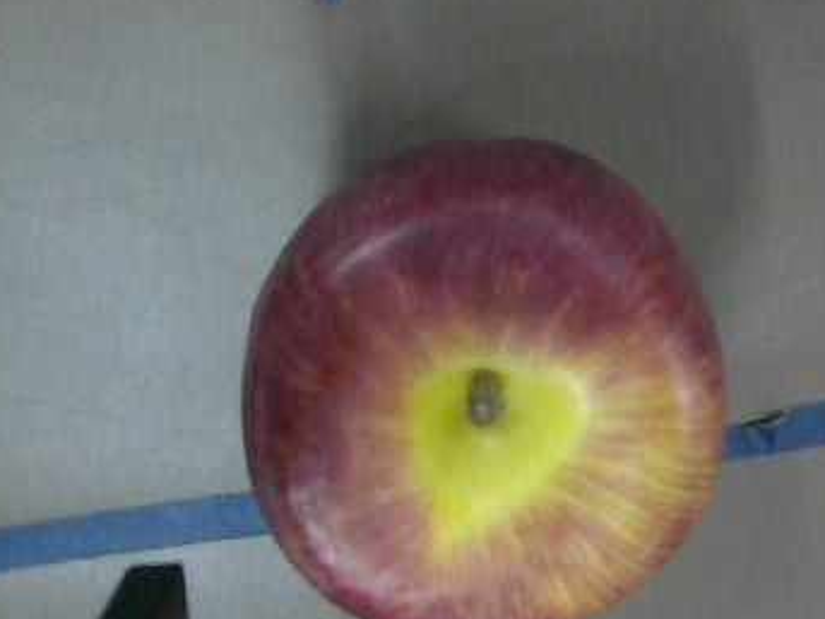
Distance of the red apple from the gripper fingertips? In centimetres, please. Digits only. 2.9
